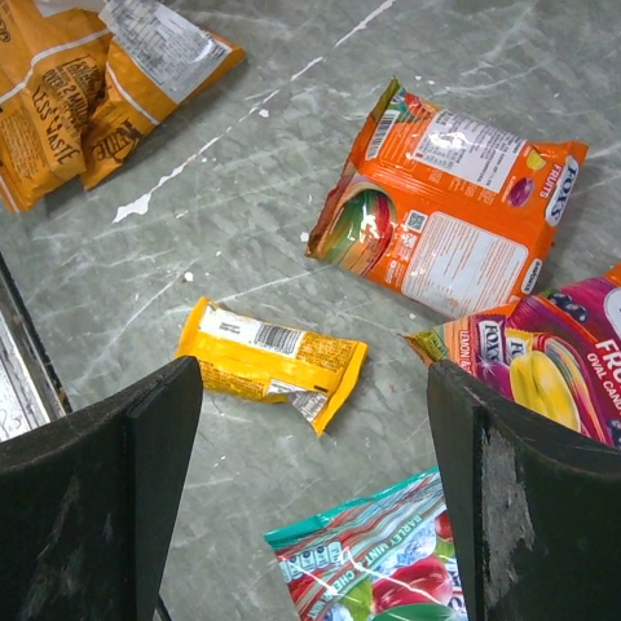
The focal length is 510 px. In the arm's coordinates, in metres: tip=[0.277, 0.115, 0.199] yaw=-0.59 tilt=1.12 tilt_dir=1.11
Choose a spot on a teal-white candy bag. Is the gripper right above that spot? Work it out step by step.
Teal-white candy bag: pixel (375, 563)
Going straight down, the gripper lands at: (401, 395)
Gap right in the image ≈ -0.011 m
Gap up in the image ≈ -0.094 m
Image right, in the arm's axes = (cos(yaw), sin(yaw)) = (cos(-0.59), sin(-0.59)) = (0.831, -0.556)
Image up, in the arm's axes = (-sin(yaw), cos(yaw)) = (0.556, 0.831)
Move = gap right × image right + gap up × image up = -0.011 × (0.831, -0.556) + (-0.094) × (0.556, 0.831) = (-0.061, -0.072) m
New position = tip + move = (0.277, 0.115) + (-0.061, -0.072) = (0.216, 0.043) m
Distance to move = √((-0.061)² + (-0.072)²) = 0.094 m
Lined up (within 0.02 m)? 0.094 ≥ 0.02, so no
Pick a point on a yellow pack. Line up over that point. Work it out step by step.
Yellow pack: pixel (272, 362)
Going straight down, the gripper lands at: (401, 395)
Gap right in the image ≈ -0.081 m
Gap up in the image ≈ 0.020 m
Image right, in the arm's axes = (cos(yaw), sin(yaw)) = (cos(-0.59), sin(-0.59)) = (0.831, -0.556)
Image up, in the arm's axes = (-sin(yaw), cos(yaw)) = (0.556, 0.831)
Move = gap right × image right + gap up × image up = -0.081 × (0.831, -0.556) + 0.020 × (0.556, 0.831) = (-0.056, 0.062) m
New position = tip + move = (0.277, 0.115) + (-0.056, 0.062) = (0.221, 0.177) m
Distance to move = √((-0.056)² + 0.062²) = 0.084 m
Lined up to begin with (within 0.02 m)? 0.084 ≥ 0.02, so no
